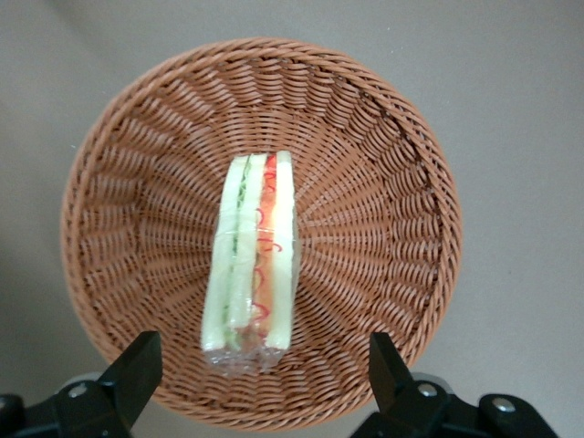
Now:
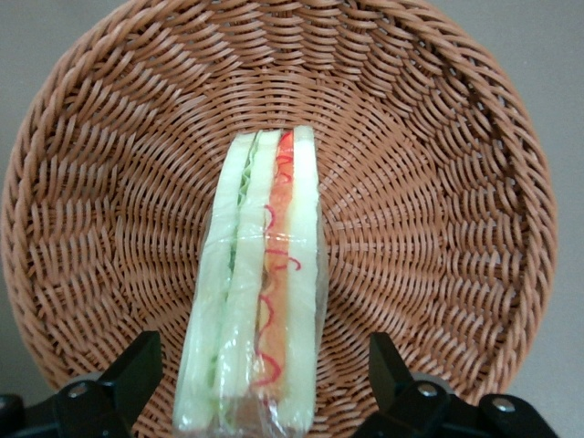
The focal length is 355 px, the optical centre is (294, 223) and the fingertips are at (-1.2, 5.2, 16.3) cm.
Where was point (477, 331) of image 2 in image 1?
[412, 300]
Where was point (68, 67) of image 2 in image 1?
[115, 110]
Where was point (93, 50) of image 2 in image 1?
[133, 99]
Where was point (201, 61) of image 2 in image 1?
[207, 103]
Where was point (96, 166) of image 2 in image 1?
[127, 180]
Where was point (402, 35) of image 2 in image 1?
[352, 89]
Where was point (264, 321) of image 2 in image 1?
[257, 283]
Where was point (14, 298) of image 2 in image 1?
[69, 278]
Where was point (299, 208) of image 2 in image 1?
[280, 210]
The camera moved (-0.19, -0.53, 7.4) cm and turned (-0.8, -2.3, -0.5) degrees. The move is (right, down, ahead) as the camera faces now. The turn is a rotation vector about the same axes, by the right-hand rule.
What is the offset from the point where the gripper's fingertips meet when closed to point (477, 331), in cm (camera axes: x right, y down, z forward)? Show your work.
Same point in image 1: (412, 300)
Lens distortion: small
With the camera's turn undone = (412, 300) rotated by (0.8, 2.3, 0.5) degrees = (427, 297)
Disparity in x = 427 - 477 = -50 px
Pixels from centre = 427 - 294 = 133 px
Depth = (focal length * move right - pixels from centre * move ahead) / disparity = (355 * (-0.19) - 133 * 7.4) / (-50) = (-67.45 - 984.2) / (-50) = -1051.65 / (-50) = 21.0 cm
Right of the camera = (x - centre x) * depth / focal length = (477 - 294) * 21.0 / 355 = 10.8 cm
Down from the camera = (y - centre y) * depth / focal length = (331 - 223) * 21.0 / 355 = 6.4 cm
Offset = (right, down, depth) - fingertips = (10.8, 6.4, 21.0) - (-1.2, 5.2, 16.3) = (12.0, 1.2, 4.7) cm
Between the fingers? no
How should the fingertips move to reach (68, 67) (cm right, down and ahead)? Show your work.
Same point in image 1: (115, 110)
Lens distortion: small
With the camera's turn undone = (115, 110) rotated by (0.8, 2.3, 0.5) degrees = (133, 105)
Disparity in x = 133 - 68 = 65 px
Pixels from centre = 133 - 294 = -161 px
Depth = (focal length * move right - pixels from centre * move ahead) / disparity = (355 * (-0.19) - (-161) * 7.4) / 65 = (-67.45 - (-1191.4)) / 65 = 1123.95 / 65 = 17.3 cm
Right of the camera = (x - centre x) * depth / focal length = (68 - 294) * 17.3 / 355 = -11.0 cm
Down from the camera = (y - centre y) * depth / focal length = (67 - 223) * 17.3 / 355 = -7.6 cm
Offset = (right, down, depth) - fingertips = (-11.0, -7.6, 17.3) - (-1.2, 5.2, 16.3) = (-9.8, -12.8, 1.0) cm
Between the fingers? no
